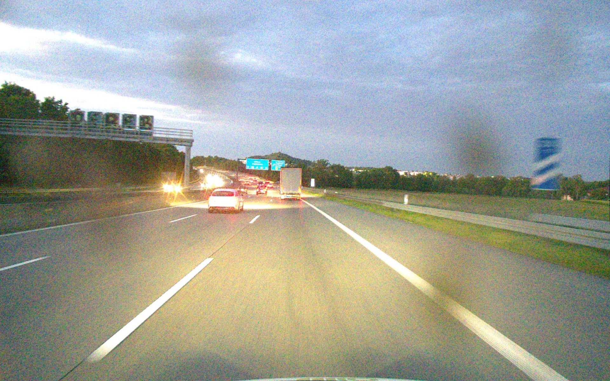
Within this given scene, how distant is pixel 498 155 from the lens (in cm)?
1569

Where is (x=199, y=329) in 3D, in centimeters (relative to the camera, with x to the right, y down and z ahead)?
(-122, 148, 562)

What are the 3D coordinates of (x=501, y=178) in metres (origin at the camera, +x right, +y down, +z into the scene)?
(5.87, -0.26, 15.67)

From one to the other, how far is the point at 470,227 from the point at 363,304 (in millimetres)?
11879

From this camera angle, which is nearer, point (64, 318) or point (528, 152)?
point (64, 318)

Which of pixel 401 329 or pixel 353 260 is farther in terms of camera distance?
pixel 353 260

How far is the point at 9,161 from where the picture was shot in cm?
6253

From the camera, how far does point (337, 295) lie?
7.35 meters

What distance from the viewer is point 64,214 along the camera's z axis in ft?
70.1

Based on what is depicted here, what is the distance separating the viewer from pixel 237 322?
584 cm

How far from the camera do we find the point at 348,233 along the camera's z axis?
57.7 feet

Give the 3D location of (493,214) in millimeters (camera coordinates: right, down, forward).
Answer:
(6894, 973, 19282)

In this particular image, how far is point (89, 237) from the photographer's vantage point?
15.1 m

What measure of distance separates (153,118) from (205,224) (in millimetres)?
40564

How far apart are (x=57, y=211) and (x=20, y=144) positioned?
62.1 metres

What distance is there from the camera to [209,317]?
603cm

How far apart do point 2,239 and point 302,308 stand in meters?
11.9

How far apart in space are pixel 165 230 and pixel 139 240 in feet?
11.2

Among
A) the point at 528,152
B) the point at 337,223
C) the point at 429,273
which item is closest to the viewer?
the point at 429,273

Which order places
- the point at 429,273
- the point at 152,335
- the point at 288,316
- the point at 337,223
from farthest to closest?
the point at 337,223, the point at 429,273, the point at 288,316, the point at 152,335

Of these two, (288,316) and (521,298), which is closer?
(288,316)

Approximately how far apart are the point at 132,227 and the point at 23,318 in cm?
1393

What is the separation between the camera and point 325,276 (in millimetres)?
9005
